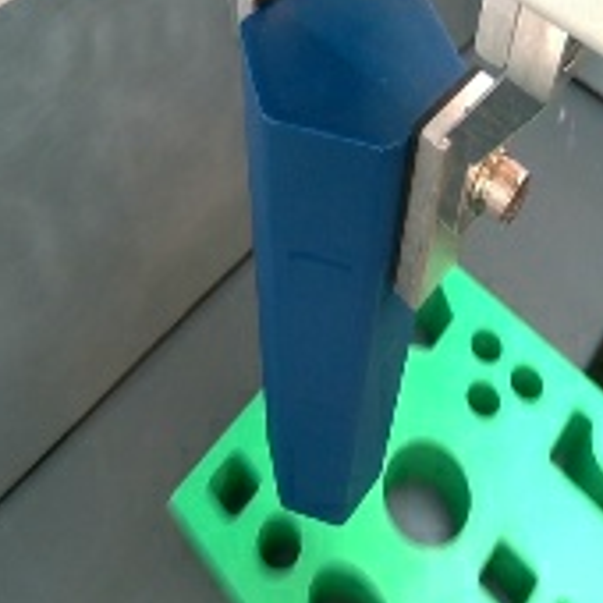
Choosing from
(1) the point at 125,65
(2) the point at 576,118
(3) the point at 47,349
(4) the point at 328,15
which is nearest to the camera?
(4) the point at 328,15

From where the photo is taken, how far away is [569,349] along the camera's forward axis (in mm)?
430

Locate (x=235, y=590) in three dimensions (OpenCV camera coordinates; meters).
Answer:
(-0.037, 0.122, 0.312)

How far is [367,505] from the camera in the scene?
1.083ft

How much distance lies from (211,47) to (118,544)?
0.961 feet

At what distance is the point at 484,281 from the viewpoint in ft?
1.519

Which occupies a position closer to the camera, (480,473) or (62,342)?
(480,473)

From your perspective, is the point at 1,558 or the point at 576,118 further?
the point at 576,118

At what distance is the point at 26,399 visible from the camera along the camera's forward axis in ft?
1.269

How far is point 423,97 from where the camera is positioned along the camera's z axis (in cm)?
11.4

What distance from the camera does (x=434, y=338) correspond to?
16.80 inches

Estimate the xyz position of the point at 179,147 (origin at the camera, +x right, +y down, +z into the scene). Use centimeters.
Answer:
(-9.7, -9.2, 44.3)

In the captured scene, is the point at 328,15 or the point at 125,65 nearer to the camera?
the point at 328,15

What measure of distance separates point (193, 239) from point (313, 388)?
0.310 meters

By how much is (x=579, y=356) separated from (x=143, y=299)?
0.340 meters

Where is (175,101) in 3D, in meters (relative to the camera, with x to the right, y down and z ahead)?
(-0.099, -0.118, 0.440)

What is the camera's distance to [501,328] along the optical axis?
38.3 cm

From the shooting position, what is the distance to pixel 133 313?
0.426m

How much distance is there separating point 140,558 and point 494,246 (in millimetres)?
339

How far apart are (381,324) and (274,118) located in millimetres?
51

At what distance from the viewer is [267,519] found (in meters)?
0.331

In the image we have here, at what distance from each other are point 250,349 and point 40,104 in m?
0.199

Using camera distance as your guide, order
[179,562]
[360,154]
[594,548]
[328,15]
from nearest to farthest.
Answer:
[360,154], [328,15], [594,548], [179,562]
